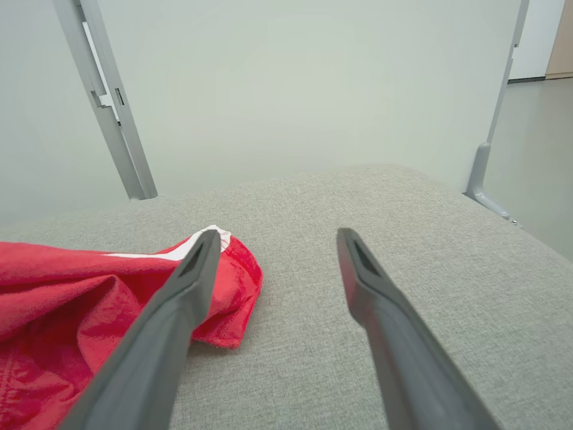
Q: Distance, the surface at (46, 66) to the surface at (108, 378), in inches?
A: Roughly 30.1 in.
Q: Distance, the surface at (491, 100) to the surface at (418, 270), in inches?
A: Roughly 31.8 in.
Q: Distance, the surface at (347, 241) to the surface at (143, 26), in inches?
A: Roughly 26.8 in.
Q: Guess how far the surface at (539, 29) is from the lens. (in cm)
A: Roughly 255.2 cm.
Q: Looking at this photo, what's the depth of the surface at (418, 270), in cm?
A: Roughly 27.2 cm.
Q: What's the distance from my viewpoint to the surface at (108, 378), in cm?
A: Roughly 5.4 cm.
